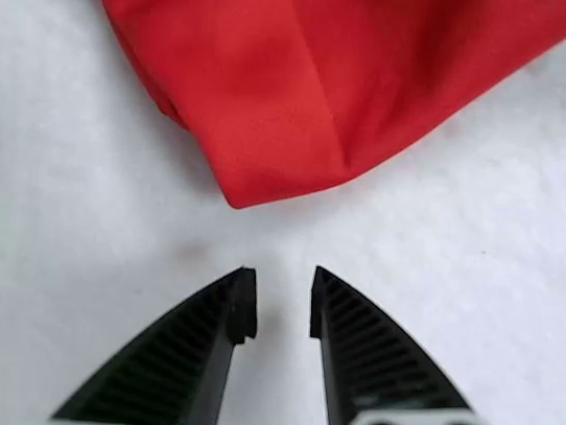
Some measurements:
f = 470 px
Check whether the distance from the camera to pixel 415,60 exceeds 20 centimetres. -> No.
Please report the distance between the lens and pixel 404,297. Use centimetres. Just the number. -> 13.8
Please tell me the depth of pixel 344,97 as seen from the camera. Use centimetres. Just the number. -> 14.4
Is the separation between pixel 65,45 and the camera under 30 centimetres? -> Yes.
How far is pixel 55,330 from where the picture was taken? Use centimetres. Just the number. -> 14.1
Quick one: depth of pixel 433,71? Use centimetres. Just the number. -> 14.3
